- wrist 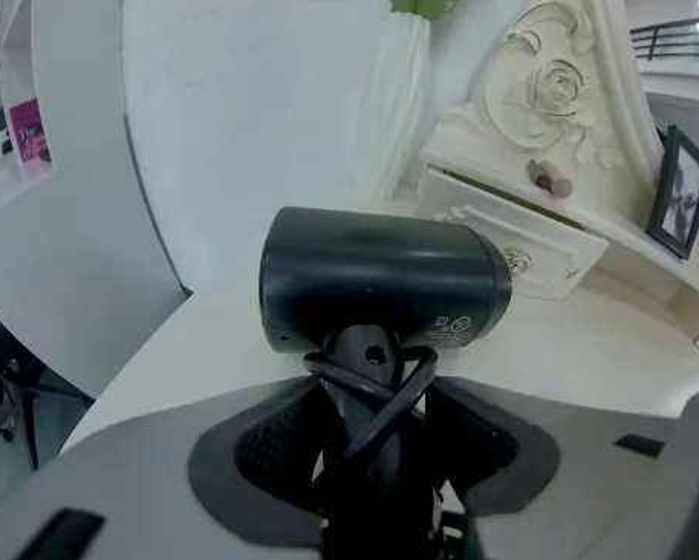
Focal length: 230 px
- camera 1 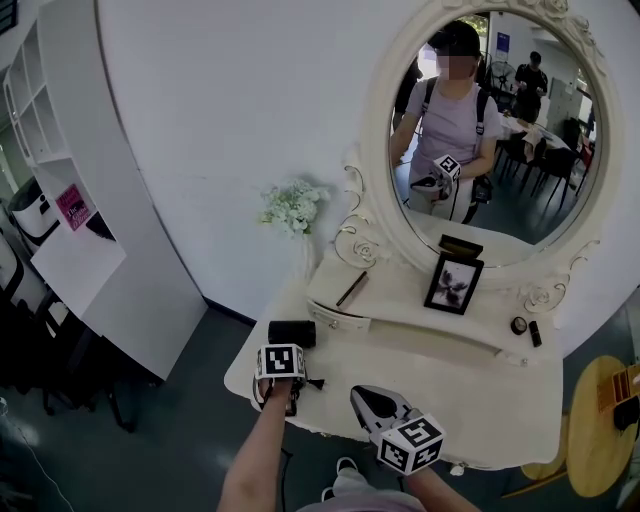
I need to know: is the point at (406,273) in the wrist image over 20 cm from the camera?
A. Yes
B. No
B
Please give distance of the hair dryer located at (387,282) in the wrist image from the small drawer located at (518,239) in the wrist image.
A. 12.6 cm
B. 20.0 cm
A
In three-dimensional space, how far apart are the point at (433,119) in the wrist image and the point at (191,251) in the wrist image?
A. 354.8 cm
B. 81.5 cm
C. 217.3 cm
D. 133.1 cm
B
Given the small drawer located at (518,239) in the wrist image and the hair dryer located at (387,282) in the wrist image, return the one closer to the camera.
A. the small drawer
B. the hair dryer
B
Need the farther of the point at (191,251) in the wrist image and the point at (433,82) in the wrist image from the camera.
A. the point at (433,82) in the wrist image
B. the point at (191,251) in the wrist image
B
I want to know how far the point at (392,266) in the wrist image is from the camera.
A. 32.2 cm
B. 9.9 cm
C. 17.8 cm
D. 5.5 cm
B
